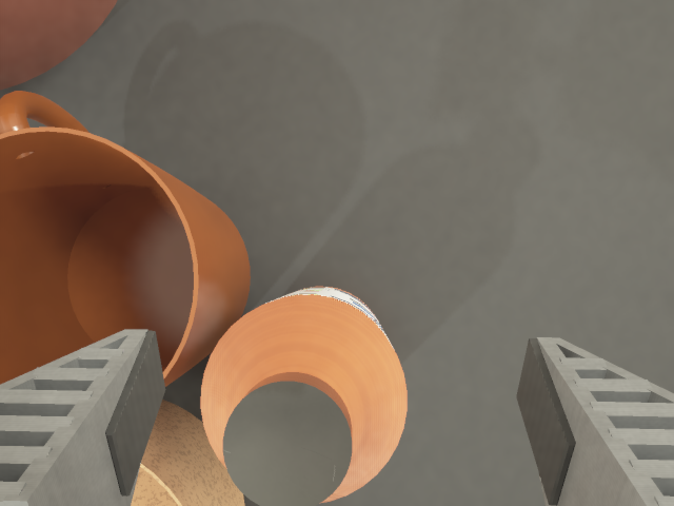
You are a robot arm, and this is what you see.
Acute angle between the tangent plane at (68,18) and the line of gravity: 14 deg
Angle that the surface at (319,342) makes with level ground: 61 deg
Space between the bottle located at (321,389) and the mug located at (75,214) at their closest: 0.008 meters
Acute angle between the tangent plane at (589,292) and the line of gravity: 90 deg
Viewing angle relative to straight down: 2 deg
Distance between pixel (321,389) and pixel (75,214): 0.203 meters
